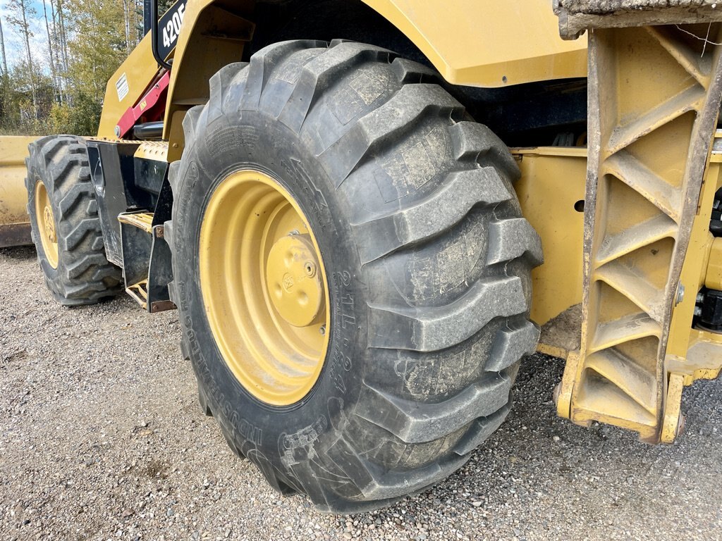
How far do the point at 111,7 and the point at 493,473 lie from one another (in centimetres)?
2518

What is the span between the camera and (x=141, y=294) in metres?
3.22

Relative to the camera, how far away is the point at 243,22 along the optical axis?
235 cm

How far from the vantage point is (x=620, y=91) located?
1165mm

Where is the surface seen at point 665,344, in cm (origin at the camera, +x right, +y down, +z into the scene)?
(76, 18, 131)

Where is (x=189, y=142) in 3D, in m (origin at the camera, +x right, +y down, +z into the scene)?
(-0.65, -0.49, 2.01)

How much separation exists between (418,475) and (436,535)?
0.40 meters

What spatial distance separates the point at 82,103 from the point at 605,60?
20476 millimetres

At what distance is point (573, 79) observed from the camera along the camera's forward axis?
161 cm

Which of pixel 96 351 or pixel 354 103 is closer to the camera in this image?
pixel 354 103

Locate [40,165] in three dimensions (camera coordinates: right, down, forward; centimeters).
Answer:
(-248, -81, 408)

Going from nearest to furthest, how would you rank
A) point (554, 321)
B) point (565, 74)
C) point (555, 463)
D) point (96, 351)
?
point (565, 74), point (554, 321), point (555, 463), point (96, 351)

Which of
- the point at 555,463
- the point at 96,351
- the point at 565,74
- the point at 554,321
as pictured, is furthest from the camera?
the point at 96,351

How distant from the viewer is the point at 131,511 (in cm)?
193

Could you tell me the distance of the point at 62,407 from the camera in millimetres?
2686

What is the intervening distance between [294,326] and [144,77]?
271 cm

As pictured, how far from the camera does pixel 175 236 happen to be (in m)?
2.16

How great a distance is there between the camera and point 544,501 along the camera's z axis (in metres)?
1.89

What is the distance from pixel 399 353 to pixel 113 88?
157 inches

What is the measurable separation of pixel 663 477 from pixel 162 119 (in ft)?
12.4

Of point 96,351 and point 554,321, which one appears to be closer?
point 554,321

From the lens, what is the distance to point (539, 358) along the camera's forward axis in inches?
113
